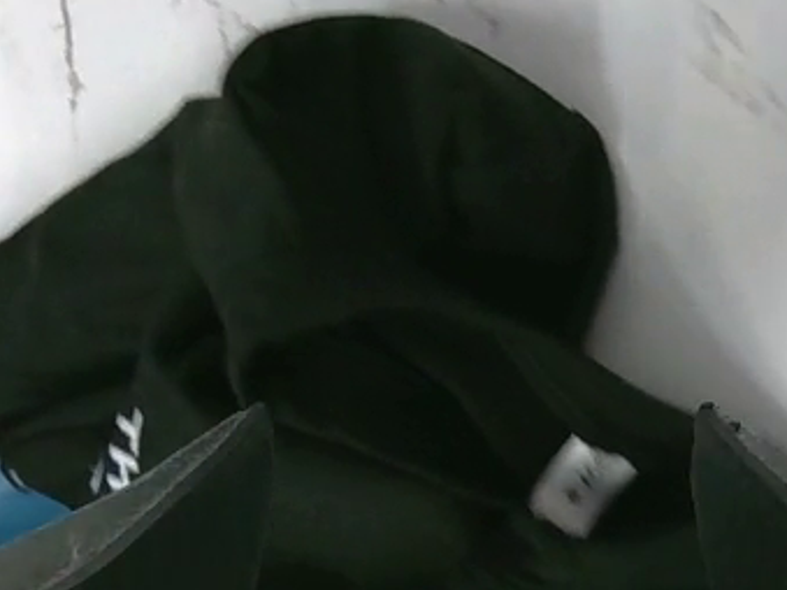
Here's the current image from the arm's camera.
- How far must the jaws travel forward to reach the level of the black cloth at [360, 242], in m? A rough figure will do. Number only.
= 0.04
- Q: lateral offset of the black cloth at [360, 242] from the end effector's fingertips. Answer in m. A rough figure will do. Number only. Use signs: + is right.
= -0.02
